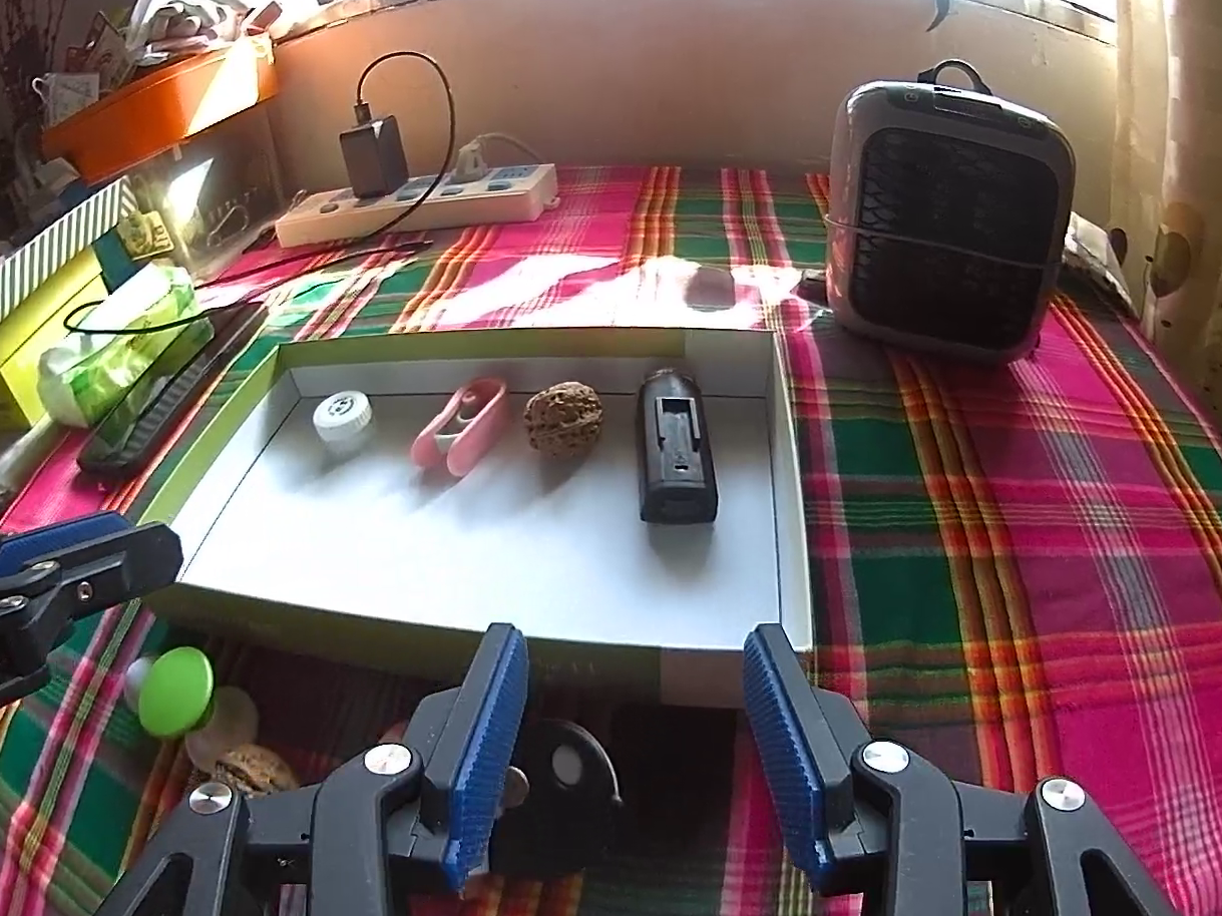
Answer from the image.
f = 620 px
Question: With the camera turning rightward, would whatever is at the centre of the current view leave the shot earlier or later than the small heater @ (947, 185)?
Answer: earlier

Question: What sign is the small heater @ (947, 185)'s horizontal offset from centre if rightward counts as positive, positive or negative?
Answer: positive

